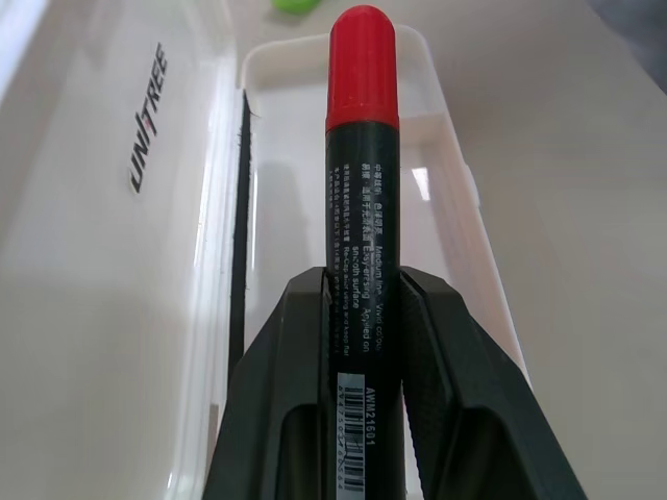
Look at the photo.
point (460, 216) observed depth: 15.3 cm
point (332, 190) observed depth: 9.1 cm
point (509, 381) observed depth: 6.2 cm
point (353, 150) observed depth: 8.9 cm
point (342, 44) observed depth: 9.7 cm
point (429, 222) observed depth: 15.8 cm
